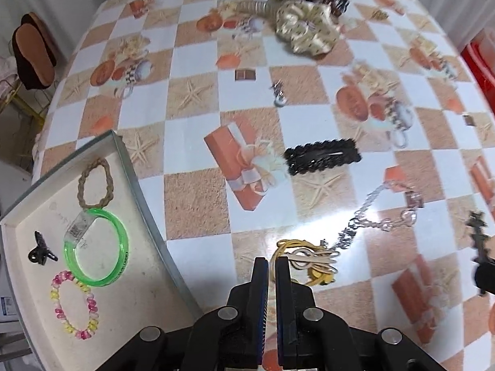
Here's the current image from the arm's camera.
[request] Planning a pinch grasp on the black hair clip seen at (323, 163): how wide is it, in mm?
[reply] 31
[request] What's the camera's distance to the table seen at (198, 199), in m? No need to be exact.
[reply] 0.24
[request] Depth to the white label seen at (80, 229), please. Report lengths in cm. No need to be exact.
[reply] 20
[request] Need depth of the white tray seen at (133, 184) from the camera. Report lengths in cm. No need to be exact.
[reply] 22
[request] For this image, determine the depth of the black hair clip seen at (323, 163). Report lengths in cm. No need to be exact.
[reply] 25
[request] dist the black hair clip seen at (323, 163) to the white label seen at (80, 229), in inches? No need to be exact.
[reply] 10
